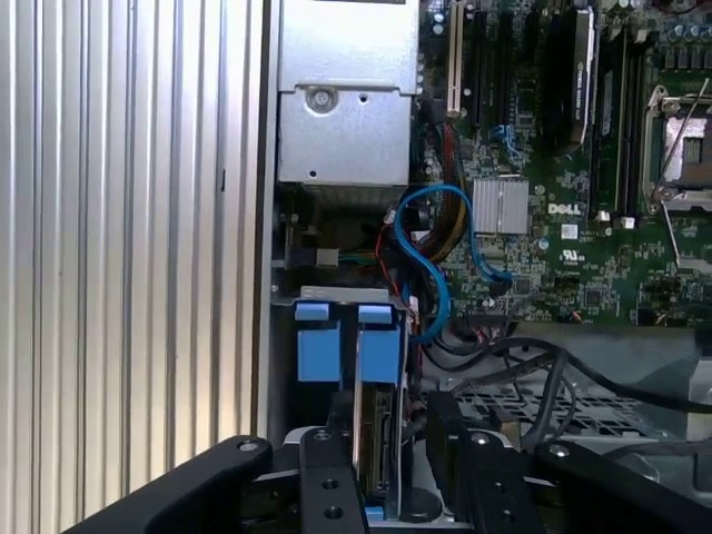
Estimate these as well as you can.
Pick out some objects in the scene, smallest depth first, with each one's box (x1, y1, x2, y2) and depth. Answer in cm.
silver metal power supply: [278, 0, 418, 208]; 20.7 cm
black cable: [602, 439, 712, 462]; 24.5 cm
black cable: [434, 333, 486, 356]; 34.7 cm
green computer motherboard: [441, 2, 712, 326]; 35.3 cm
black cable: [451, 353, 554, 396]; 36.0 cm
black cable: [422, 345, 492, 373]; 36.1 cm

